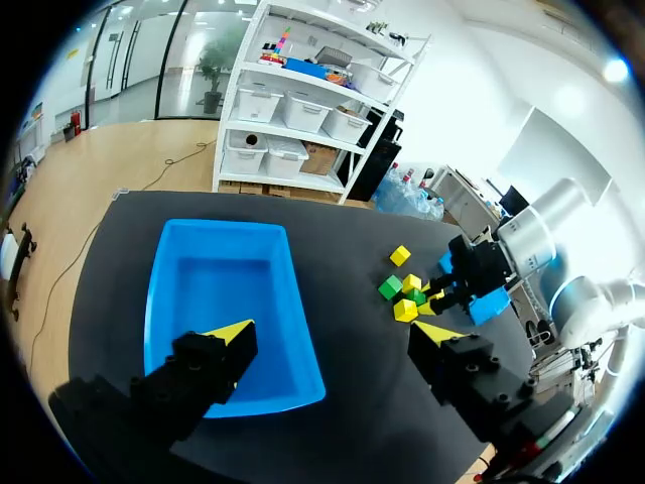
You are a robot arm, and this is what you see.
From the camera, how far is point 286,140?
152.0cm from the camera.
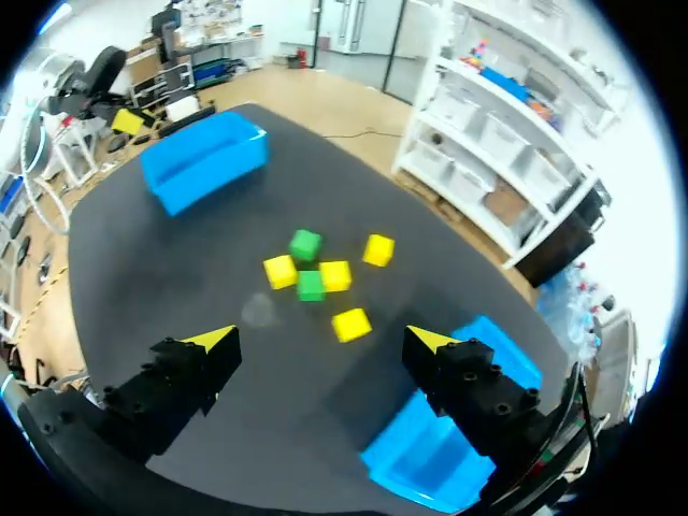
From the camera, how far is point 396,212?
39.4cm from the camera.
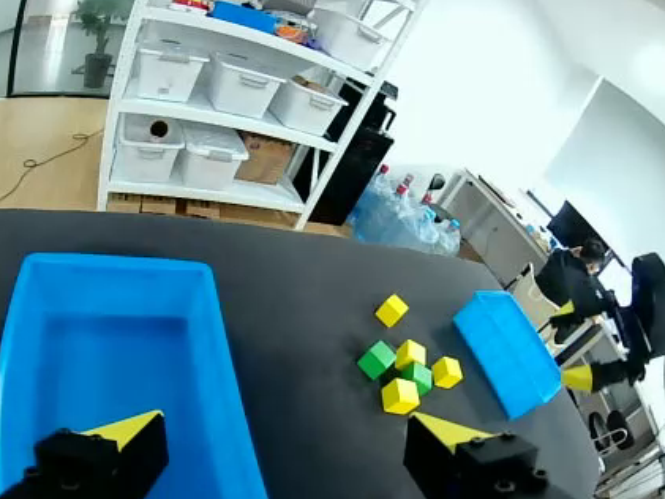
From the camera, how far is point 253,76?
125.4cm from the camera.
